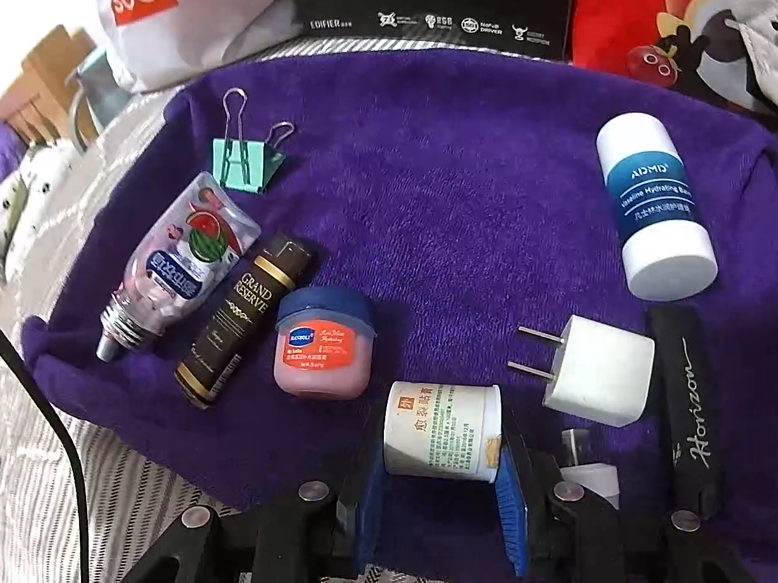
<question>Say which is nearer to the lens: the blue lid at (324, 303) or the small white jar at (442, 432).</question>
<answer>The small white jar is the nearer one.</answer>
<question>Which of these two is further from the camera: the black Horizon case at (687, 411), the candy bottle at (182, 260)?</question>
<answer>The candy bottle is farther.</answer>
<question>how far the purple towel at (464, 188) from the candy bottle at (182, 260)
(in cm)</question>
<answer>My estimate is 12.5 cm.</answer>
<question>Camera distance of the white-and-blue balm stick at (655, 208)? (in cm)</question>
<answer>Looks like 11.9 cm.</answer>
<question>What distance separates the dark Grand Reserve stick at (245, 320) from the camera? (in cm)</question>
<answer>The dark Grand Reserve stick at (245, 320) sits about 13.9 cm away.</answer>
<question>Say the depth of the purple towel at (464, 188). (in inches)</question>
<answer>About 6.6 in from the camera.</answer>
